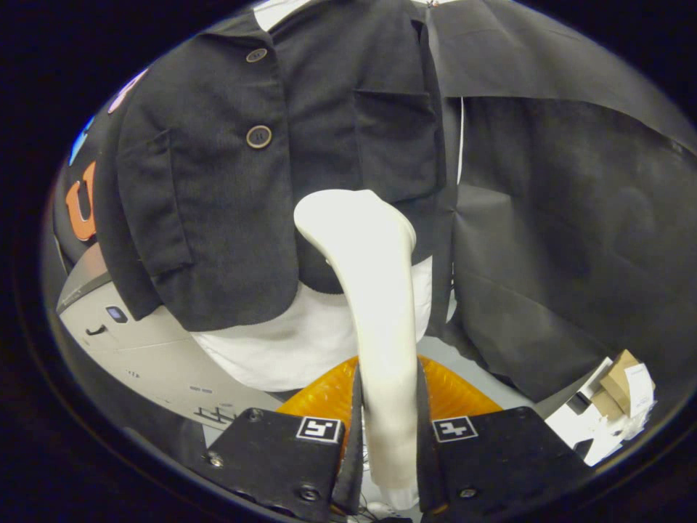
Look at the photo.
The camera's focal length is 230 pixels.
Operator: Is it the spot at (288, 332) or the dark jacket @ (226, 181) that's farther from the camera? Tell me briefly.
Robot: The spot at (288, 332) is further away.
Operator: What's the camera depth reading for the white steamer @ (375, 304)? No need to be exact. Tell me briefly.
Robot: 124 mm or so.
Operator: What depth would a depth sensor at the camera report for the white shirt @ (284, 341)? No need to be exact. Tell me briefly.
Robot: I'd say 254 mm.
Operator: The spot at (590, 252) is how far from the camera? No need to be exact. Tell me briefly.
Robot: Depth: 396 mm.
Operator: Work out how far the spot at (467, 303) is from the camera's viewpoint. No need to be exact. Tell me briefly.
Robot: Approximately 960 mm.
Operator: camera to the spot at (382, 119) distance pls
No need to be exact. Tell me briefly.
Robot: 195 mm.
Operator: Let me know the depth of the spot at (280, 112). No need to be exact. Tell me briefly.
Robot: I'd estimate 158 mm.
Operator: Which one is farther, camera-wise: the spot at (371, 165) or the spot at (489, 420)? Tell me briefly.
Robot: That's the spot at (371, 165).
